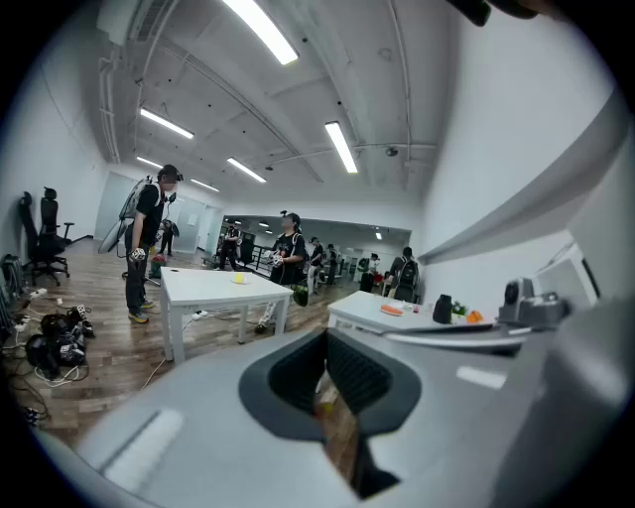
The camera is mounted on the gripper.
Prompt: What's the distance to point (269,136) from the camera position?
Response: 2773 millimeters.

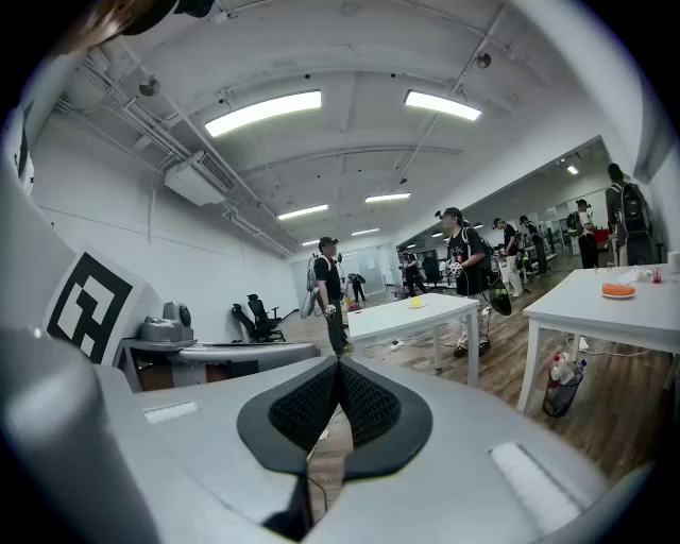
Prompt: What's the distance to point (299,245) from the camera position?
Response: 5904 millimeters.

